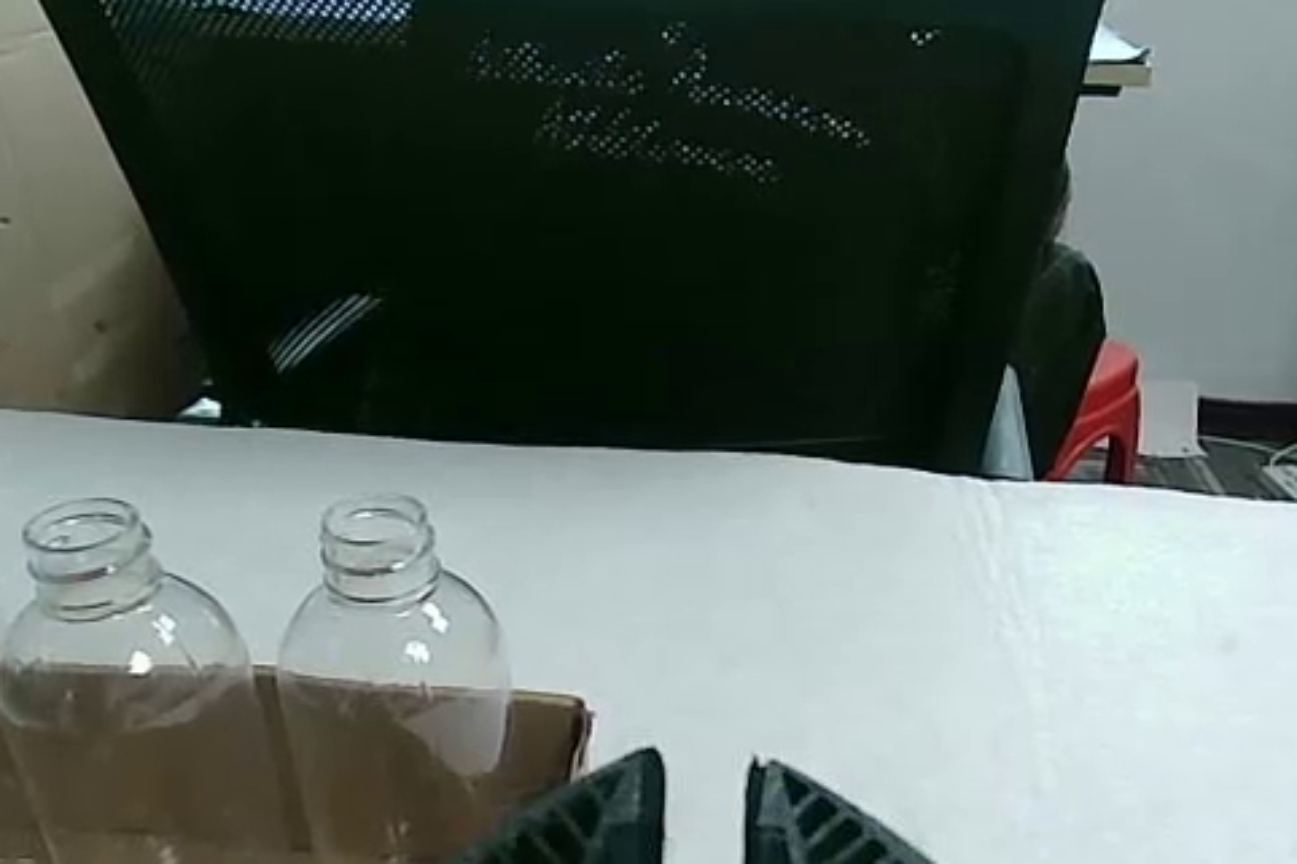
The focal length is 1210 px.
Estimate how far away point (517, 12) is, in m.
0.51
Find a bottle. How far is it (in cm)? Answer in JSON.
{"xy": [396, 687], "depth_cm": 21.3}
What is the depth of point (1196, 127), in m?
2.19
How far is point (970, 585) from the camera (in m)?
0.42
